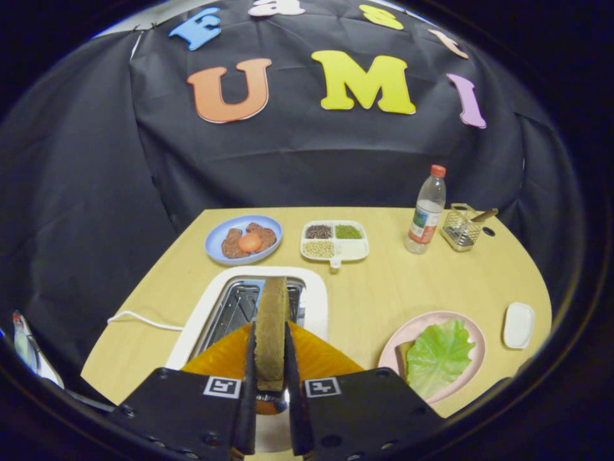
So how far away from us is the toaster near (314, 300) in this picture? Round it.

The toaster near (314, 300) sits about 17cm away.

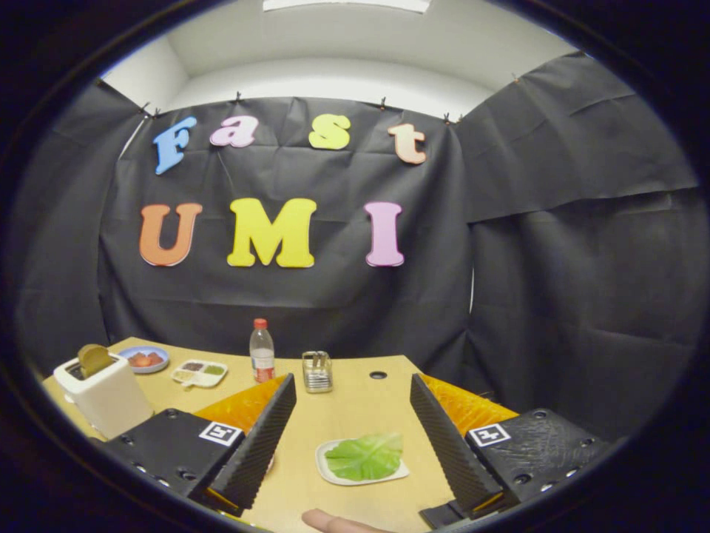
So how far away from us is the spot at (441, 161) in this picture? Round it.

The spot at (441, 161) sits about 105cm away.

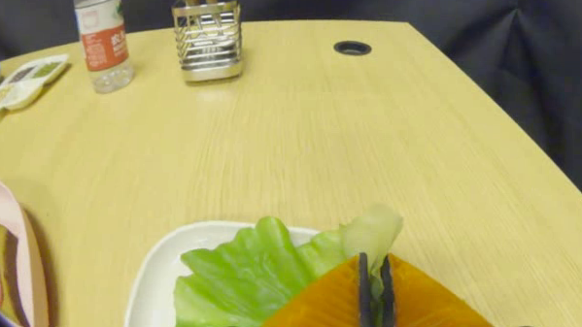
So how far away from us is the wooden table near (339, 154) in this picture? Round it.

The wooden table near (339, 154) sits about 26cm away.

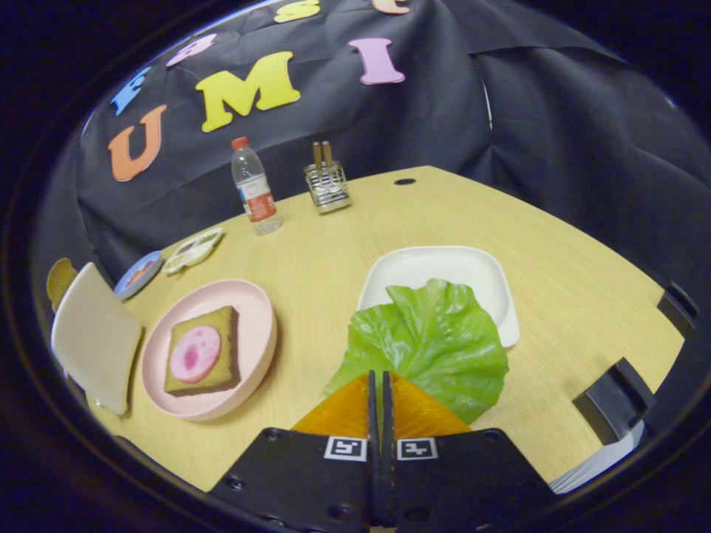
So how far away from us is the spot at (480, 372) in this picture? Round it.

The spot at (480, 372) sits about 12cm away.

